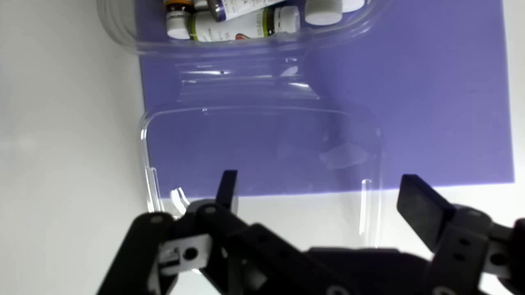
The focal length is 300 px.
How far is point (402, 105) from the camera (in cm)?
20.5
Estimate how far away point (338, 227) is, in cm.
22.4
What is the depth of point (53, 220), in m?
0.31
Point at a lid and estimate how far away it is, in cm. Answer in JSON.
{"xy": [316, 17], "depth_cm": 18.0}
